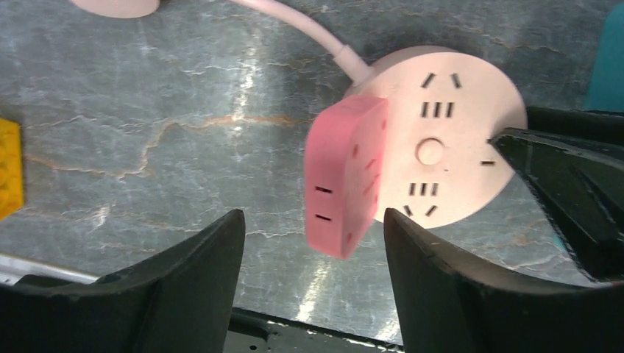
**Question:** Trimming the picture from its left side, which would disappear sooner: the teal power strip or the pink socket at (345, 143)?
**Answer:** The pink socket

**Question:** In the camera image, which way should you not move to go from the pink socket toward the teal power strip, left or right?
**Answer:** Left

